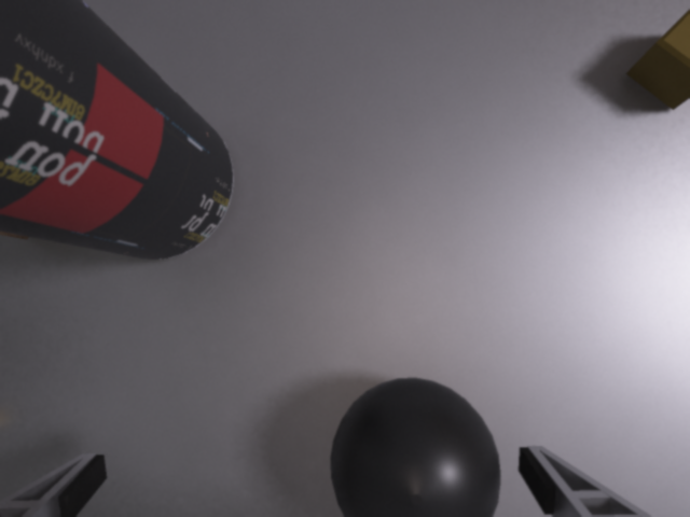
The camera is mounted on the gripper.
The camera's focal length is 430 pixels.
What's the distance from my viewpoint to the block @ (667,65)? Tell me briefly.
About 122 mm.
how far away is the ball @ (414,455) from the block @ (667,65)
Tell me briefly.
Just about 128 mm.
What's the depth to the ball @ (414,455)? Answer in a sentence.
I'd say 93 mm.
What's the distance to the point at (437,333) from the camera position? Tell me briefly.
Roughly 135 mm from the viewpoint.
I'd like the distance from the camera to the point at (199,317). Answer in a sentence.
It's roughly 145 mm from the lens.
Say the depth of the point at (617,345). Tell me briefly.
About 128 mm.
